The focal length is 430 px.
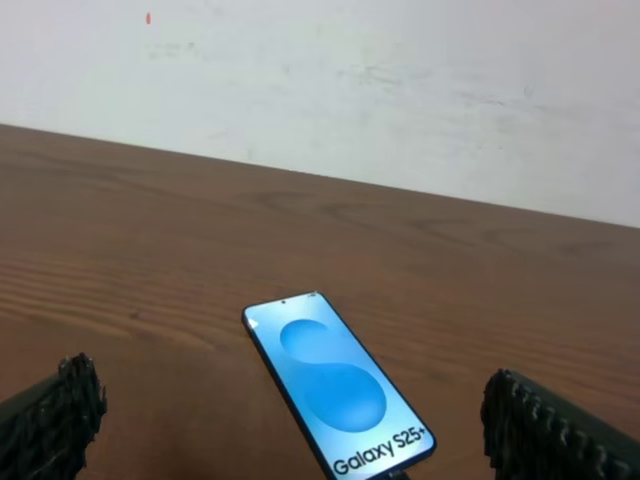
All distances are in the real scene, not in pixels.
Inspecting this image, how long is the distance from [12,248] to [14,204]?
82mm

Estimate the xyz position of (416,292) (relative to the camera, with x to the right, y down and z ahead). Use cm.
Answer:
(9.2, 5.1, 42.5)

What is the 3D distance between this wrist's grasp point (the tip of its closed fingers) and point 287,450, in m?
0.189

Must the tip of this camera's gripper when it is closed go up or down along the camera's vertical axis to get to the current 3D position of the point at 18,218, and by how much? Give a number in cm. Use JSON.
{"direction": "up", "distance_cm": 5.5}

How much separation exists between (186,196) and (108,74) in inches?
8.19

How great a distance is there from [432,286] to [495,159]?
27.4 cm

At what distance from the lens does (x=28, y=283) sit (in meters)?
0.329

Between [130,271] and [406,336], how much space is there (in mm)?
243

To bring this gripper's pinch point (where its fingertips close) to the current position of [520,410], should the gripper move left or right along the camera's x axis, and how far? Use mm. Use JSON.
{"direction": "right", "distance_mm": 47}

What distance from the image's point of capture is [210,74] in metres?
0.549

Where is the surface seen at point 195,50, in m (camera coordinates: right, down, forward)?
(-0.157, -0.239, 0.534)

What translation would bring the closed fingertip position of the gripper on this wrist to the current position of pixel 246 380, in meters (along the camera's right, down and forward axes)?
(-0.044, 0.063, 0.201)

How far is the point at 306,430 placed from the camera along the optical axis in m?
0.267

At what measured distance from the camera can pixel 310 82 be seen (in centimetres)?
55.8

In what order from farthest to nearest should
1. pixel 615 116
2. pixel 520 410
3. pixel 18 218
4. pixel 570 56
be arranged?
1. pixel 615 116
2. pixel 570 56
3. pixel 18 218
4. pixel 520 410

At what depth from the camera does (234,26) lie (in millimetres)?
522

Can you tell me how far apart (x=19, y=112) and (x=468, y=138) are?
0.616m

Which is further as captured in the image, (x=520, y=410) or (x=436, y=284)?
(x=436, y=284)

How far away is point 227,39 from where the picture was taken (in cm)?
52.9

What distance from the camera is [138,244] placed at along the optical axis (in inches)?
15.85

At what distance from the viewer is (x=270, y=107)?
0.574m

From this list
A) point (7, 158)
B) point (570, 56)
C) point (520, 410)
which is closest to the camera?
point (520, 410)

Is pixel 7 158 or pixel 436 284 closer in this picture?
pixel 436 284

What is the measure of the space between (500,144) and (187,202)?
42.6cm

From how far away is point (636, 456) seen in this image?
0.064 meters

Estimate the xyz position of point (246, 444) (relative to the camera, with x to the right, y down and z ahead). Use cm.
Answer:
(-4.5, 12.3, 25.6)

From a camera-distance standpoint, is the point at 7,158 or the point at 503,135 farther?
the point at 503,135
